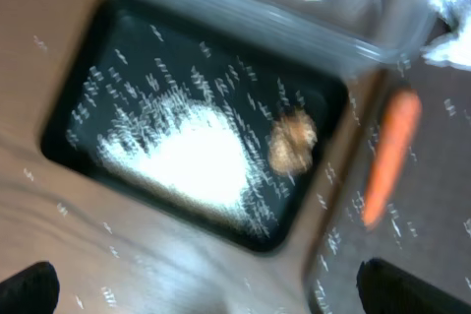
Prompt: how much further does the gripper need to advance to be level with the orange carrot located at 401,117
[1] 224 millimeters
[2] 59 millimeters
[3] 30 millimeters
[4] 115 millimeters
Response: [1]

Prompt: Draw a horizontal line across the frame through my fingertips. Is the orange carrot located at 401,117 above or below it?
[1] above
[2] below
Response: [1]

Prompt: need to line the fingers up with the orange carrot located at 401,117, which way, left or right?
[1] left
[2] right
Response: [2]

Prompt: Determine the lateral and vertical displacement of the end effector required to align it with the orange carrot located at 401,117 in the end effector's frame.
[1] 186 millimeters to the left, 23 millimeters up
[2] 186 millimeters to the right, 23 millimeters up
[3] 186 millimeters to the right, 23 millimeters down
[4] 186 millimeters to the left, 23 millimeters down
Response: [3]

